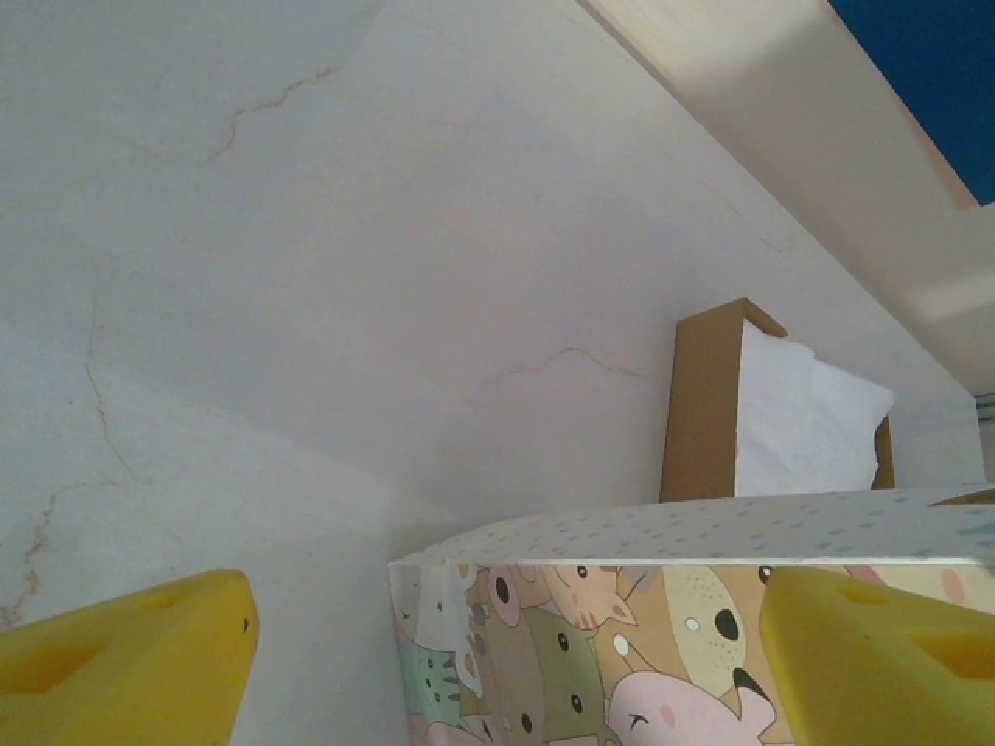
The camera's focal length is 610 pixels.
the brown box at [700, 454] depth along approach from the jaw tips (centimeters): 26.1
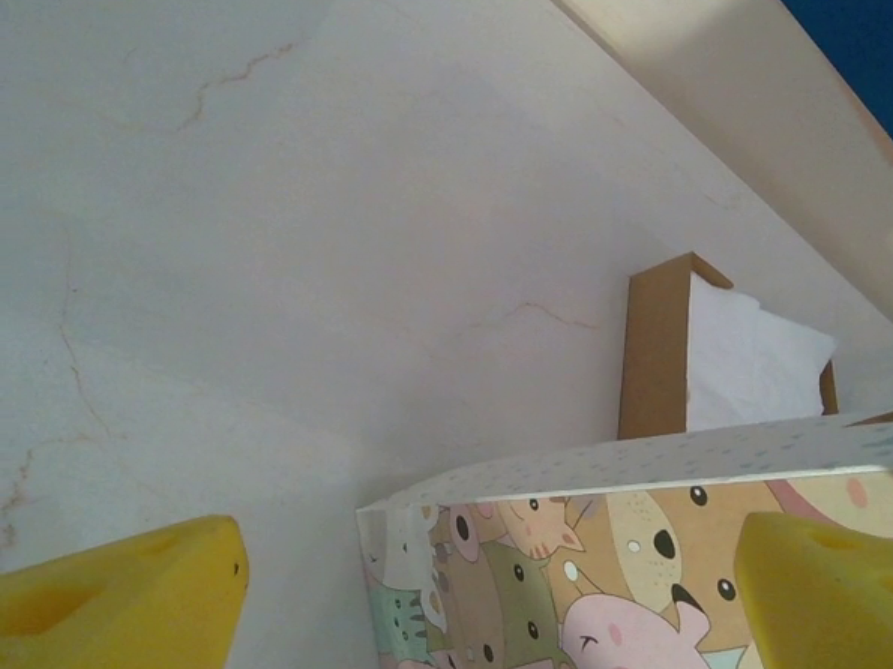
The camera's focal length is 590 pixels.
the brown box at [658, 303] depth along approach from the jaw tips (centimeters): 32.8
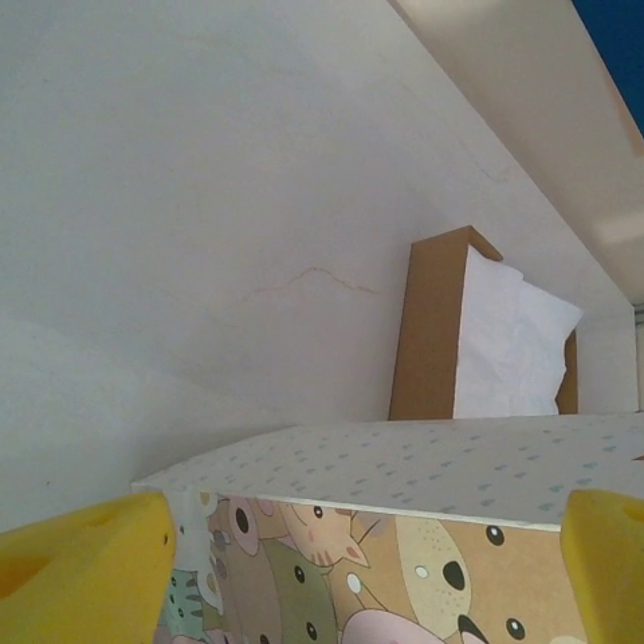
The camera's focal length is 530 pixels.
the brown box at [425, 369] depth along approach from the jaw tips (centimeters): 26.1
